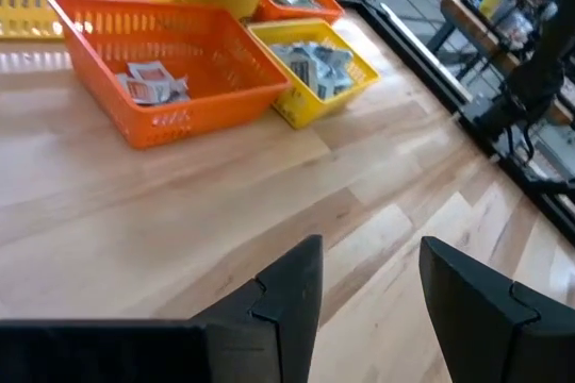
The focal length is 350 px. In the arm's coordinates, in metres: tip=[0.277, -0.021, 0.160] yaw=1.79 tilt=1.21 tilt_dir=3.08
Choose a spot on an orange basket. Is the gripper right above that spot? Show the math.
Orange basket: at (119, 32)
Spot straight below the gripper: (194, 377)
Gap right in the image ~ -0.144 m
Gap up in the image ~ 0.229 m
Image right, in the arm's axes = (cos(yaw), sin(yaw)) = (cos(1.79), sin(1.79)) = (-0.217, 0.976)
Image up, in the arm's axes = (-sin(yaw), cos(yaw)) = (-0.976, -0.217)
Move = gap right * image right + gap up * image up = -0.144 * (-0.217, 0.976) + 0.229 * (-0.976, -0.217) = (-0.192, -0.190) m
New position = tip + move = (0.277, -0.021) + (-0.192, -0.190) = (0.085, -0.211) m
Length of the move = sqrt((-0.192)**2 + (-0.190)**2) = 0.270 m
Lined up (within 0.02 m)? 0.270 >= 0.02, so no
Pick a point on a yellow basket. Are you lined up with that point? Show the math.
Yellow basket: at (301, 107)
Spot straight below the gripper: (194, 377)
Gap right in the image ~ 0.021 m
Gap up in the image ~ 0.250 m
Image right, in the arm's axes = (cos(yaw), sin(yaw)) = (cos(1.79), sin(1.79)) = (-0.217, 0.976)
Image up, in the arm's axes = (-sin(yaw), cos(yaw)) = (-0.976, -0.217)
Move = gap right * image right + gap up * image up = 0.021 * (-0.217, 0.976) + 0.250 * (-0.976, -0.217) = (-0.249, -0.034) m
New position = tip + move = (0.277, -0.021) + (-0.249, -0.034) = (0.028, -0.055) m
Length of the move = sqrt((-0.249)**2 + (-0.034)**2) = 0.251 m
Lined up (within 0.02 m)? 0.251 >= 0.02, so no
